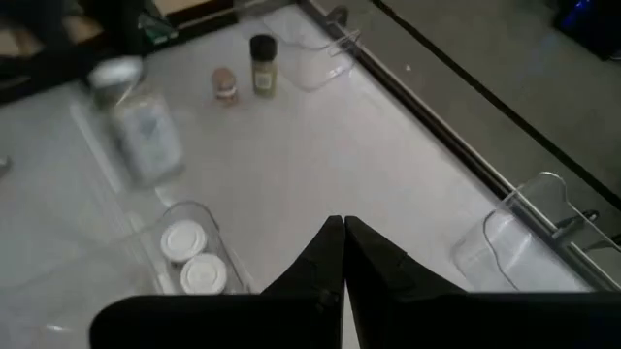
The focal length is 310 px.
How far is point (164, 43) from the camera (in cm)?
61.0
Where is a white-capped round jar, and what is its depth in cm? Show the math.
Position in the image: (204, 271)
Edges: (181, 273), (226, 273)
Apparent span = 226 - 181 = 45 px
Actual span ≈ 4.4 cm
Distance = focal length * actual span / apparent span = 310 * 4.4 / 45 = 30.3 cm
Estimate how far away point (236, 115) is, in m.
0.56
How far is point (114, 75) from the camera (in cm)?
26.0
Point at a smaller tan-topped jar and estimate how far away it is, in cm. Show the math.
Position in the image: (223, 77)
Edges: (221, 67), (228, 105)
Apparent span = sqrt((228 - 221)^2 + (105 - 67)^2) = 39 px
Actual span ≈ 6.6 cm
Distance = focal length * actual span / apparent span = 310 * 6.6 / 39 = 52.5 cm
